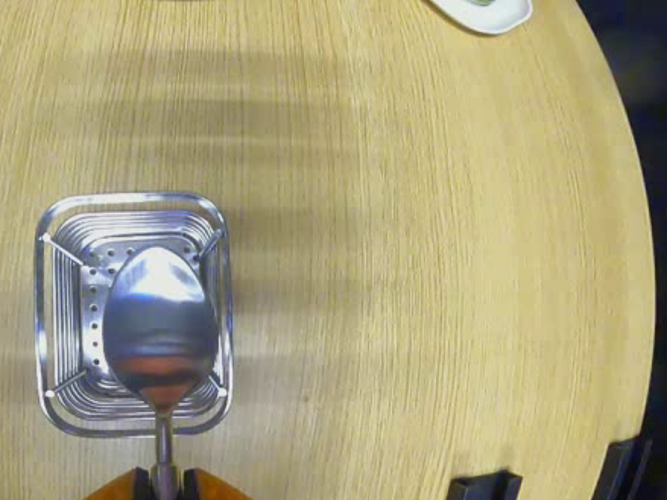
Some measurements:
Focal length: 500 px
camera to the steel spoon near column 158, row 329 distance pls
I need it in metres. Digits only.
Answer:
0.144
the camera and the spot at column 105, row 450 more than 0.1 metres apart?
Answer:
yes
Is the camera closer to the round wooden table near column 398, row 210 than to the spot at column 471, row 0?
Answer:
yes
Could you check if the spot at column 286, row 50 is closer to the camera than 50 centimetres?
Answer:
yes
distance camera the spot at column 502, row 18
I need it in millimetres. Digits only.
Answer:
385
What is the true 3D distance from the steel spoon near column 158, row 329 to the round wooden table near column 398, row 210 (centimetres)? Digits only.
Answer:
20.3
